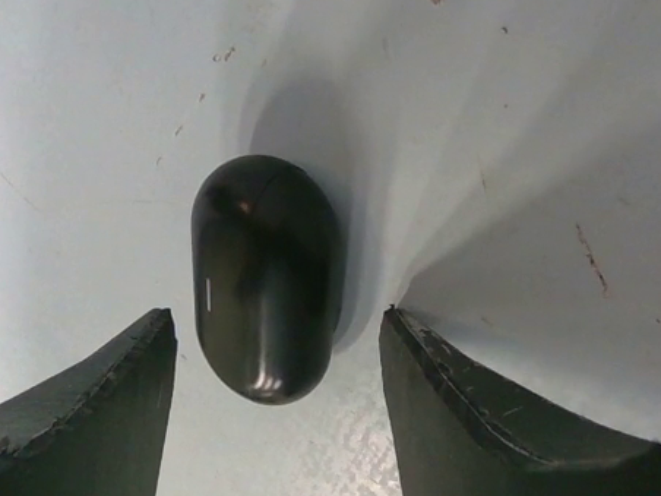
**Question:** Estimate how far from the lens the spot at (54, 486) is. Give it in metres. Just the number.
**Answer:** 0.068

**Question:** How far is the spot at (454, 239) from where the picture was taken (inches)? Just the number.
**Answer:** 5.3

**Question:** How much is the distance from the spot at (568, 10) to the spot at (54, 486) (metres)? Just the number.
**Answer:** 0.104

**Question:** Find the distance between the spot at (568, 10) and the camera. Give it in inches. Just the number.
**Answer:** 4.2

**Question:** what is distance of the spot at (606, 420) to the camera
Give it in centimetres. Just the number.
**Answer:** 13.0

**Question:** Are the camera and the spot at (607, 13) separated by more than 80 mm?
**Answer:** yes

